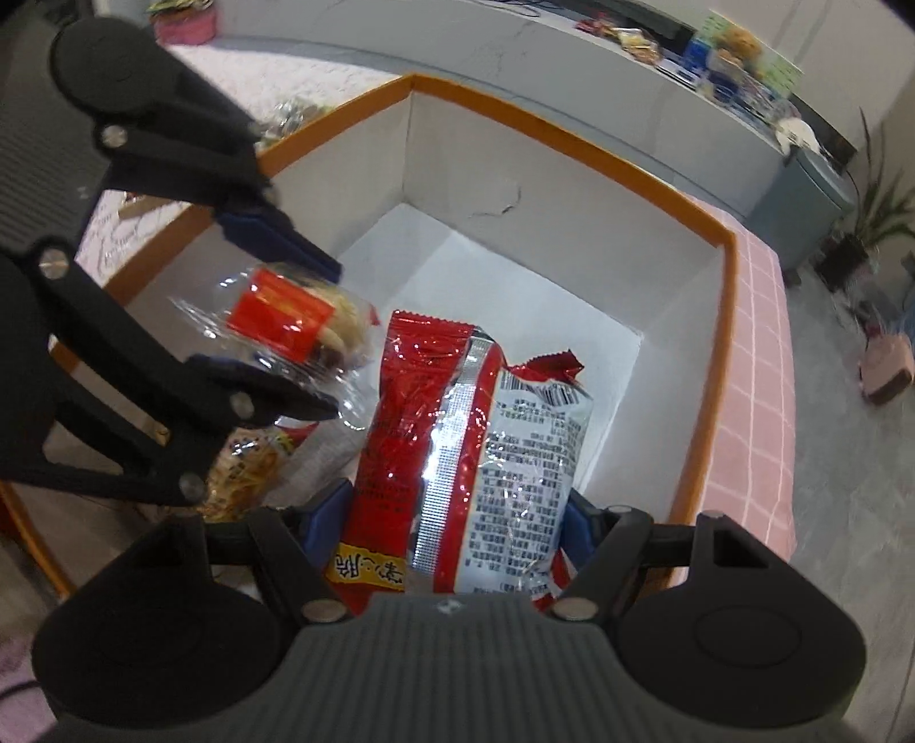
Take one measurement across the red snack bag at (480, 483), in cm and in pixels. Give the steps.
Real size ≈ 6.9 cm
Opposite edges: (361, 454), (565, 504)
Apparent size = √((565 - 361)² + (504 - 454)²) = 210 px
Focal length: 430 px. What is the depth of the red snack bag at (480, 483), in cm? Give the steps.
Distance = focal length × real size / apparent size = 430 × 6.9 / 210 = 14.1 cm
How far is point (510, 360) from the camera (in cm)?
26.5
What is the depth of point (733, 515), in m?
0.242
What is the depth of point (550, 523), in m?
0.132
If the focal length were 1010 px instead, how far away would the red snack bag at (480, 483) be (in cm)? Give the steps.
Distance = focal length × real size / apparent size = 1010 × 6.9 / 210 = 33.2 cm
